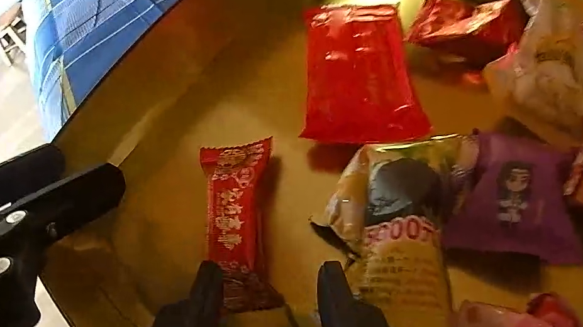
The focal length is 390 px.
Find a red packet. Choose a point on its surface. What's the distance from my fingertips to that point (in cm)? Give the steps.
Where the fingertips would meet: pixel (272, 275), depth ≈ 12.9 cm
Red packet: pixel (234, 171), depth ≈ 17.5 cm
Ahead = object depth - fingertip depth = 17.5 - 12.9 = 4.6 cm
Right of the fingertips ≈ -1.7 cm
Down from the fingertips ≈ -3.5 cm
Straight-line distance = √(ahead² + right² + down²) = √(4.6² + (-1.7)² + (-3.5)²) = 6.0 cm
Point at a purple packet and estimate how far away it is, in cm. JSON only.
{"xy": [514, 208], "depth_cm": 11.9}
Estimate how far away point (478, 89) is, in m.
0.181
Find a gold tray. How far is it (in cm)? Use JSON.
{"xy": [216, 75], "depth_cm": 24.7}
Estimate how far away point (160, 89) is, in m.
0.233
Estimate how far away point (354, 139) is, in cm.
17.0
